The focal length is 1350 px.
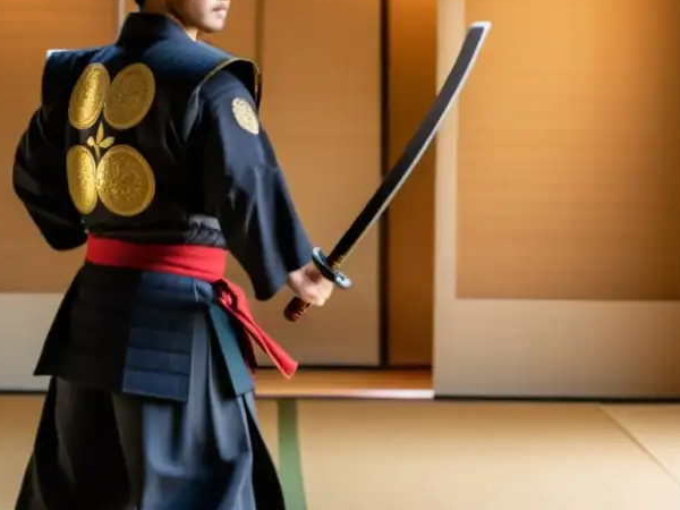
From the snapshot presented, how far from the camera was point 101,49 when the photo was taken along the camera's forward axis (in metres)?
2.61

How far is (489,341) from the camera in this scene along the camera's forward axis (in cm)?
521

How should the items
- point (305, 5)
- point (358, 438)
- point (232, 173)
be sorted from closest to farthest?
point (232, 173) < point (358, 438) < point (305, 5)

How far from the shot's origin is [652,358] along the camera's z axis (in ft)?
17.2

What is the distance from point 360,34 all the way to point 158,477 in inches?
139

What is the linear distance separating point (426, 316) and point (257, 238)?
365 centimetres

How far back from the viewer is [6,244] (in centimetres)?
518

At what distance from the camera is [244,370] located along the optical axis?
8.23 feet

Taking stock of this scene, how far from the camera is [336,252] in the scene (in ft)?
7.73

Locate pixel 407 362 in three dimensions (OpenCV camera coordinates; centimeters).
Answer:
(29, 46, 590)

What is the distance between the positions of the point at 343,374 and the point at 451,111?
4.21 ft

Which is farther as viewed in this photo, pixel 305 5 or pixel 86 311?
pixel 305 5

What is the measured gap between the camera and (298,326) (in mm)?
5858

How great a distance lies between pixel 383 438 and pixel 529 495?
831 mm

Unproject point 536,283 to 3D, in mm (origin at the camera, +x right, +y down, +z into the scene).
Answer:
(750, 109, 5208)

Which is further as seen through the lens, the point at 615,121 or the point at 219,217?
the point at 615,121

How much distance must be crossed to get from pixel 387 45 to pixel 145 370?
3509mm

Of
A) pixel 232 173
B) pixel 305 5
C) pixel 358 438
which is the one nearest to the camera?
pixel 232 173

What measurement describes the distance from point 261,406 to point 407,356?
41.5 inches

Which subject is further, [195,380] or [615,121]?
[615,121]

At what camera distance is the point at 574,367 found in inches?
206

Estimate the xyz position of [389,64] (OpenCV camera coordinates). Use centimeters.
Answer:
(21, -82, 575)

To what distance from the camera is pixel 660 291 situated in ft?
17.2
